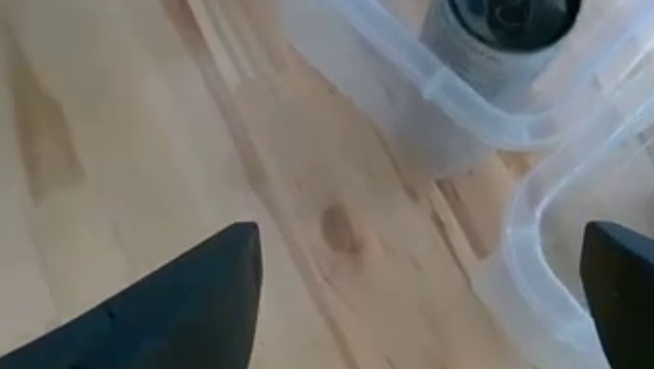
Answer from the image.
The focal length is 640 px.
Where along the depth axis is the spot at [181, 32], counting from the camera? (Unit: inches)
15.8 inches.
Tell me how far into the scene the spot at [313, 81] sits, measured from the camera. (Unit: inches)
15.6 inches.
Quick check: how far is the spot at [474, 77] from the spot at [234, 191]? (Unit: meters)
0.173 meters.
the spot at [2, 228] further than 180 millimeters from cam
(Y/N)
Y.
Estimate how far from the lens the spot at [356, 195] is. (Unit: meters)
0.378 meters.
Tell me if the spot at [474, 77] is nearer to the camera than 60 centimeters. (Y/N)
Y.
